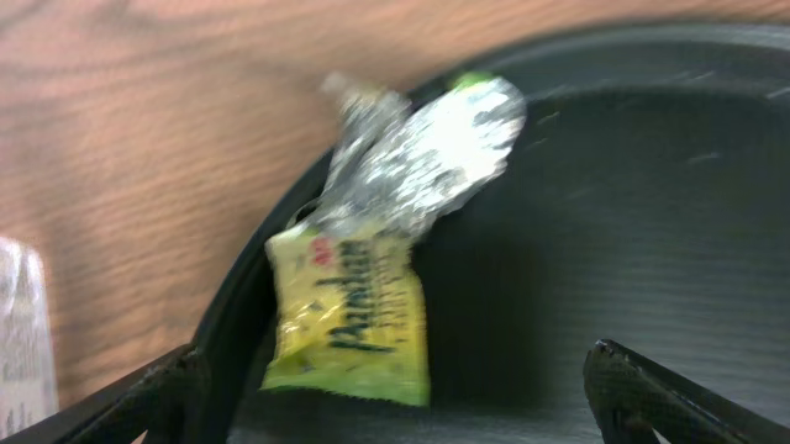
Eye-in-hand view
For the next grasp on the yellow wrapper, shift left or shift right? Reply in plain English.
The yellow wrapper is positioned to the gripper's left.
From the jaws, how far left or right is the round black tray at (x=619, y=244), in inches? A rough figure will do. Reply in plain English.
The side offset from the fingertips to the round black tray at (x=619, y=244) works out to 3 in to the right.
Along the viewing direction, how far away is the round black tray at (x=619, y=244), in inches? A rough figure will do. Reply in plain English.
In this image, the depth of the round black tray at (x=619, y=244) is roughly 6 in.
